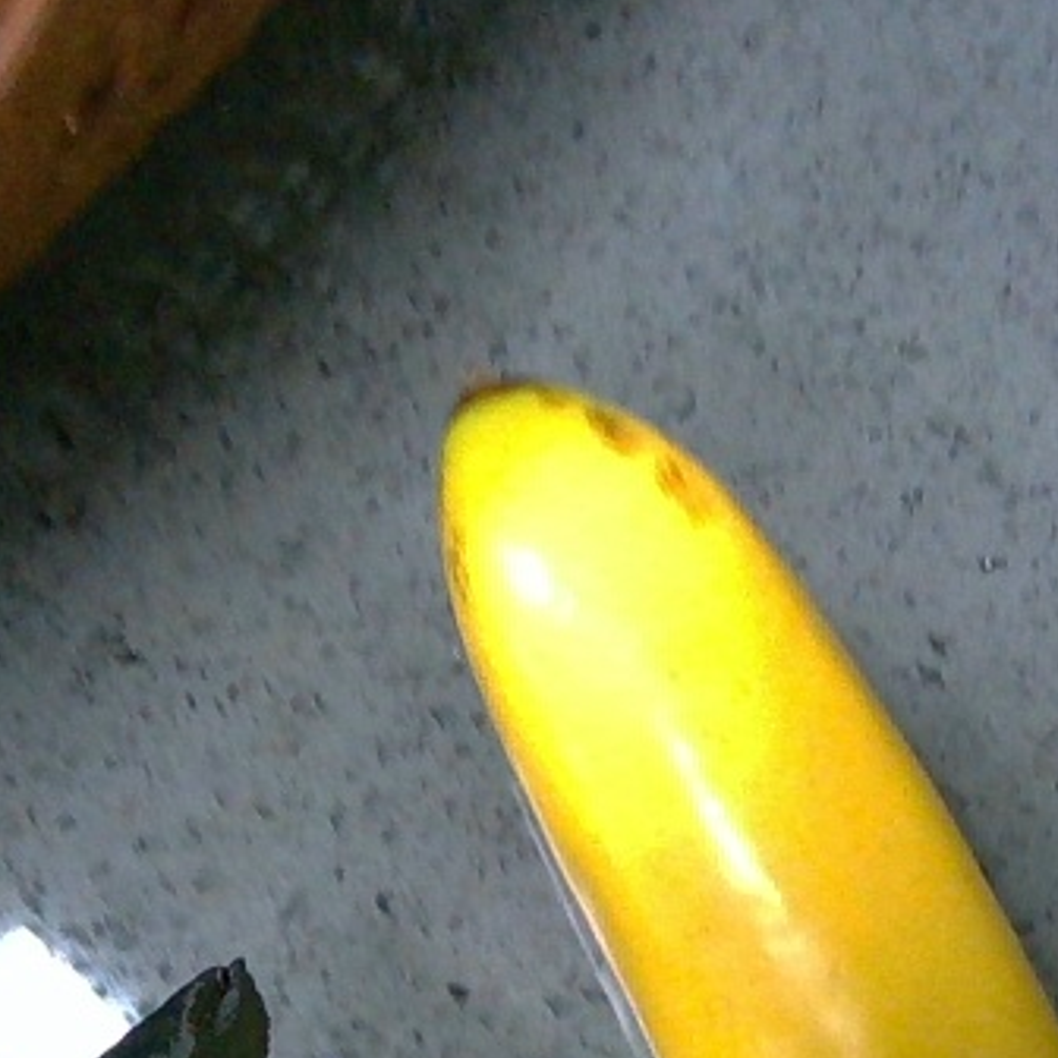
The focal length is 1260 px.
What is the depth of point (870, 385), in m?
0.175
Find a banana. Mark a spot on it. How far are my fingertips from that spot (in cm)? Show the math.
Where the fingertips would meet: pixel (730, 989), depth ≈ 10.0 cm
Banana: pixel (779, 889), depth ≈ 11.5 cm
Forward = object depth − fingertip depth = 11.5 − 10.0 = 1.5 cm
Right of the fingertips ≈ 0.6 cm
Down from the fingertips ≈ -0.6 cm
Total distance = √(forward² + right² + down²) = √(1.5² + 0.6² + (-0.6)²) = 1.7 cm
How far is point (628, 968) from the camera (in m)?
0.120
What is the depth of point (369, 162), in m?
0.184
